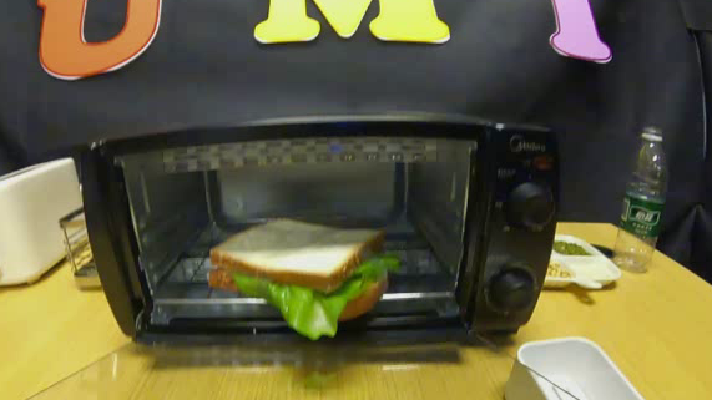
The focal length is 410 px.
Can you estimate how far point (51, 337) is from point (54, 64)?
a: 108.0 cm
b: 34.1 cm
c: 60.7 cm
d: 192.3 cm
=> c
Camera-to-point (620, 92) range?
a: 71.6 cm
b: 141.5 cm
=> a
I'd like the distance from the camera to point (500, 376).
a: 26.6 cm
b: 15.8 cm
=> a
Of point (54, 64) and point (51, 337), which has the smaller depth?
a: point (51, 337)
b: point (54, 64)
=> a
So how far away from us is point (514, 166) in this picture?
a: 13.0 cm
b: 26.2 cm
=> b
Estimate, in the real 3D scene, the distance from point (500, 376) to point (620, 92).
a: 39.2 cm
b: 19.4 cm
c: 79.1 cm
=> c
